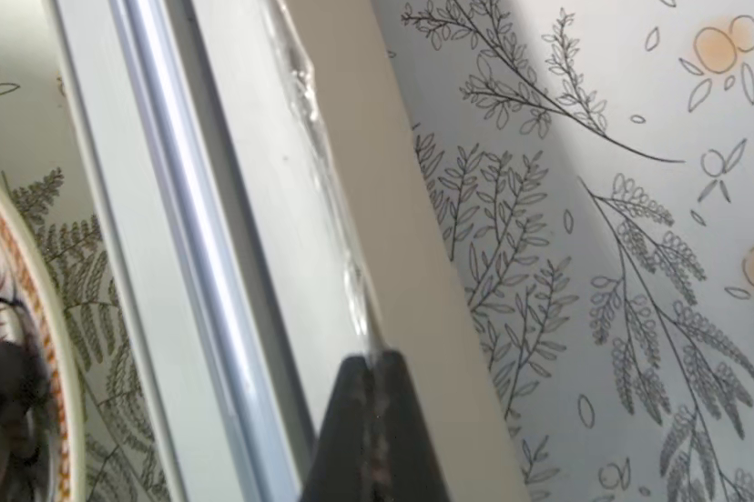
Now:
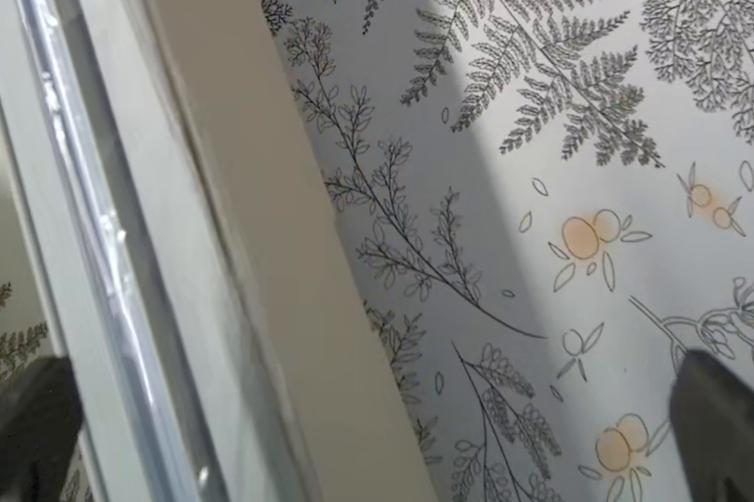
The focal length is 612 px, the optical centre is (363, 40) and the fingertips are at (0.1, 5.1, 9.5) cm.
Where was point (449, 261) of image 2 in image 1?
[568, 91]
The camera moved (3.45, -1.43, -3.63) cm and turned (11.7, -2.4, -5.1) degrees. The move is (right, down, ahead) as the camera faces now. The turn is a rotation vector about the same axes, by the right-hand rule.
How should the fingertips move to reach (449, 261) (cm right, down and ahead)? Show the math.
Match in image 1: (568, 91)
Lens distortion: small
Without the rotation = (568, 91) rotated by (-11.7, 2.4, 5.1) degrees = (595, 243)
Shift in x = 595 - 449 = 146 px
Pixels from centre = 595 - 363 = 232 px
Depth = (focal length * move right - pixels from centre * move ahead) / shift = (612 * 3.45 - 232 * (-3.63)) / 146 = (2111.4 - (-842.16)) / 146 = 2953.56 / 146 = 20.2 cm
Right of the camera ≈ 2.8 cm
Down from the camera ≈ 6.8 cm
From the fingertips = (right, down, depth) - fingertips = (2.8, 6.8, 20.2) - (0.1, 5.1, 9.5) = (2.7, 1.7, 10.7) cm
Is that point where the fingertips would close? no
